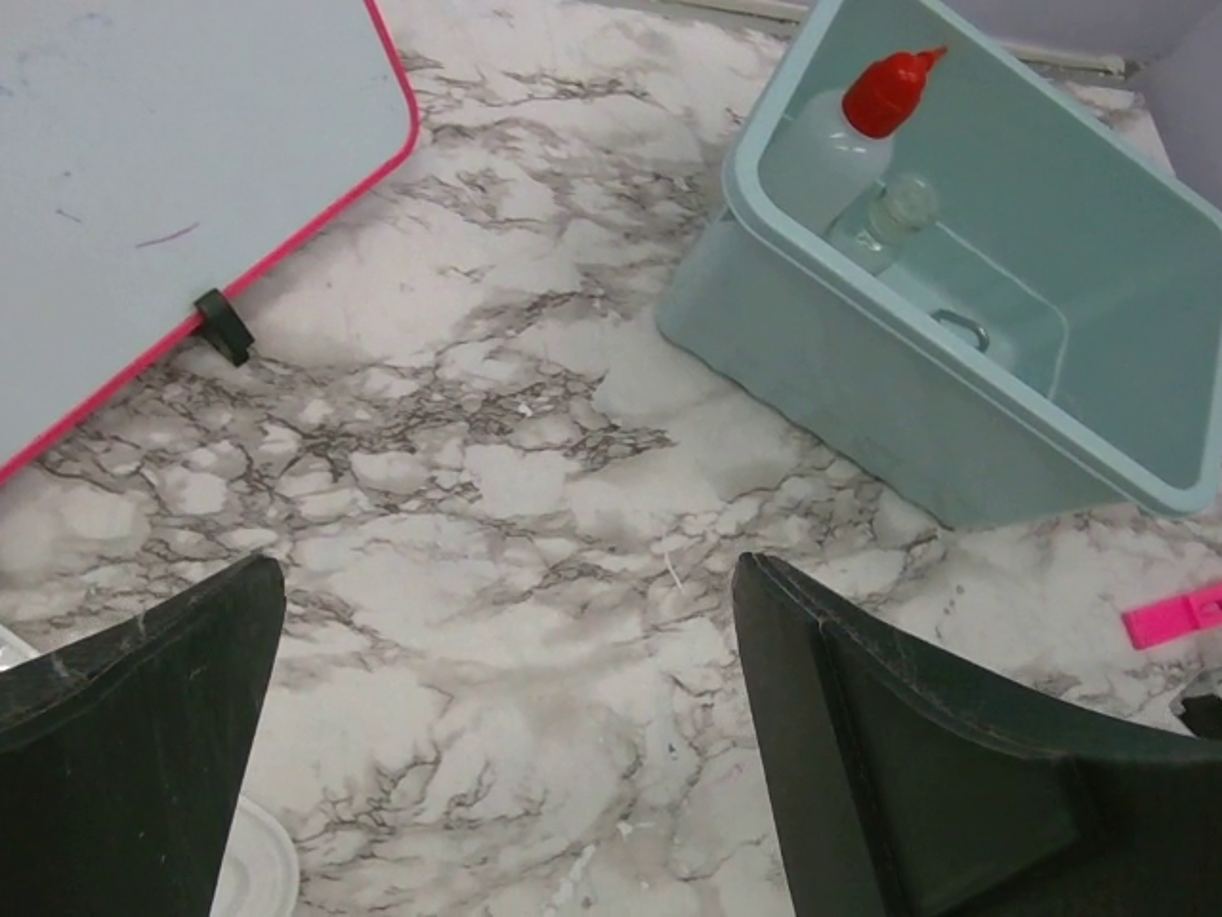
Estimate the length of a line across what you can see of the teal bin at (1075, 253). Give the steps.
Real span ~ 23.0 cm
Opposite edges: (869, 468), (1099, 126)
Apparent span = sqrt((1099 - 869)**2 + (468 - 126)**2) = 412 px
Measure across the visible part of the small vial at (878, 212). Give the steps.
Real span ~ 3.6 cm
Opposite edges: (863, 197), (906, 240)
Apparent span = sqrt((906 - 863)**2 + (240 - 197)**2) = 61 px
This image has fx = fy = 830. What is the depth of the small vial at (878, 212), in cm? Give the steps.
Distance from the camera = focal length * real span / apparent span = 830 * 3.6 / 61 = 49.0 cm
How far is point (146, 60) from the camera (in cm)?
34.0
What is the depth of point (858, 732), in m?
0.093
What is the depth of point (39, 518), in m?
0.369
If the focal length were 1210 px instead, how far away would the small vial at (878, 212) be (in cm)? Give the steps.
Distance from the camera = focal length * real span / apparent span = 1210 * 3.6 / 61 = 71.4 cm
